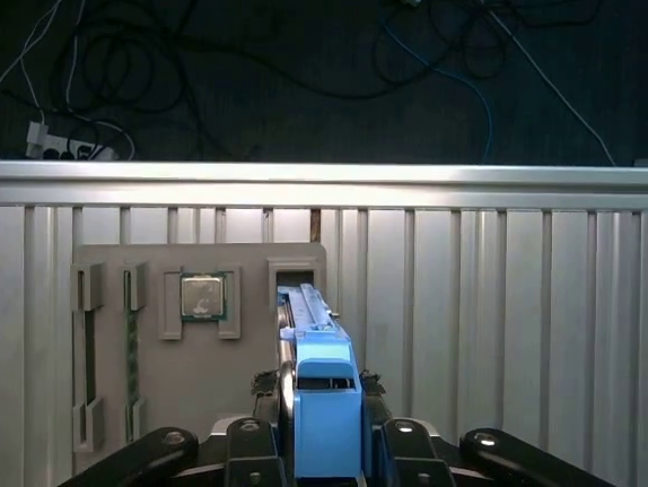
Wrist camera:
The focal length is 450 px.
To grasp the processor chip, the gripper must open about 0.033 metres.
From where the picture was taken, the power strip located at (42,145) is about 1.151 metres away.
The distance from the camera to the processor chip is 0.351 metres.
